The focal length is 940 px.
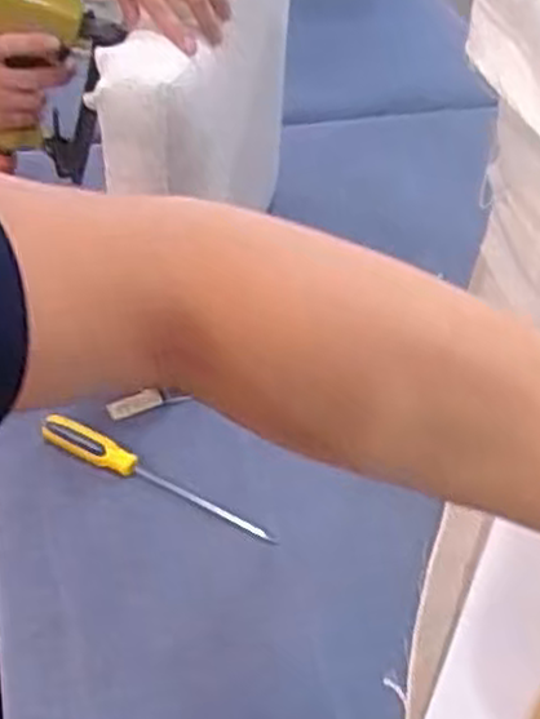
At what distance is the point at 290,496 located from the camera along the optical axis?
1.00 meters

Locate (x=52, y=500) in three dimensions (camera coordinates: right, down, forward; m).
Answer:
(-0.226, 0.147, 0.983)

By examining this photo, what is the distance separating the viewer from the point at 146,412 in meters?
1.10

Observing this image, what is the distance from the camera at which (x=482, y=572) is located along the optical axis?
1.732 ft

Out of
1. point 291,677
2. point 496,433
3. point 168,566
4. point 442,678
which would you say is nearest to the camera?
point 496,433

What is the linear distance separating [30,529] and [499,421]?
73.4 cm

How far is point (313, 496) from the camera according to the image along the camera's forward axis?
98.9 cm

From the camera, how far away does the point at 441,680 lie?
56.2cm

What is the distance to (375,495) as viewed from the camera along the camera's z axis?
952 mm

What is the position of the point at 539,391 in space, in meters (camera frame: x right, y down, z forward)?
(0.090, 0.011, 0.310)

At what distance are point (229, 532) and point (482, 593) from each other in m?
0.47

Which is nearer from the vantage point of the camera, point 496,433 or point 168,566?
point 496,433

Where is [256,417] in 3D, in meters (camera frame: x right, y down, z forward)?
(-0.005, 0.021, 0.334)

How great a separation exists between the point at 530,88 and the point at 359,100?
117.1 cm

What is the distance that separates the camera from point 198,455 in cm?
105.8

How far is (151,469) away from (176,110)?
38.6 cm

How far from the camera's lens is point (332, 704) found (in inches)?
31.98

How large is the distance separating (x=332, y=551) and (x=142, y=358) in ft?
2.13

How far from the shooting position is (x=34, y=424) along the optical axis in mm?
1052

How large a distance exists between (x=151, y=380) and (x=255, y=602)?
617 millimetres

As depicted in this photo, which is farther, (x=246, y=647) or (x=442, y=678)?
(x=246, y=647)

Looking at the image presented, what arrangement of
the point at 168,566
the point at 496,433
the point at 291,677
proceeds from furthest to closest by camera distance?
1. the point at 168,566
2. the point at 291,677
3. the point at 496,433
